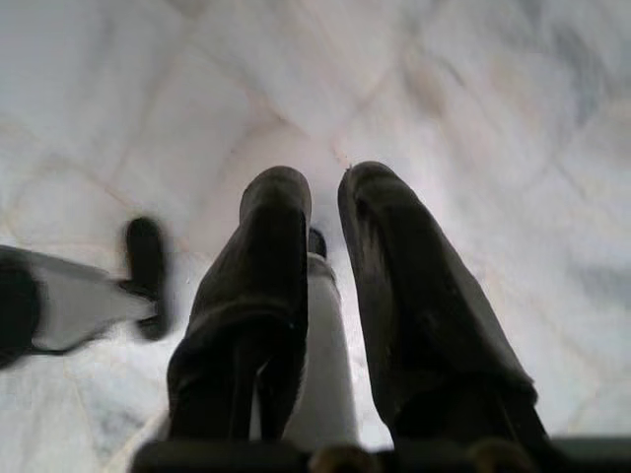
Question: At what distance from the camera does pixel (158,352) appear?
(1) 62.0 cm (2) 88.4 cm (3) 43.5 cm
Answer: (1) 62.0 cm

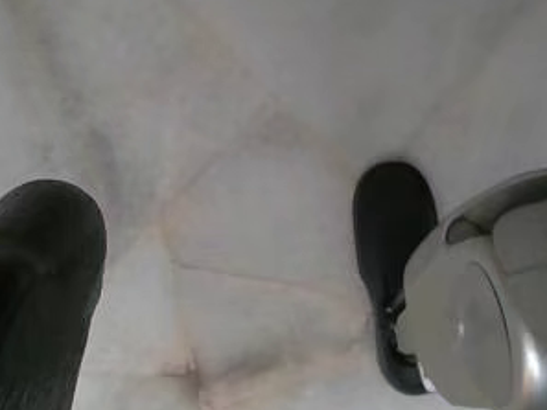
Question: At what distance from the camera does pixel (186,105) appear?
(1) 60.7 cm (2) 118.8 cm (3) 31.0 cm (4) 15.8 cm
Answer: (1) 60.7 cm

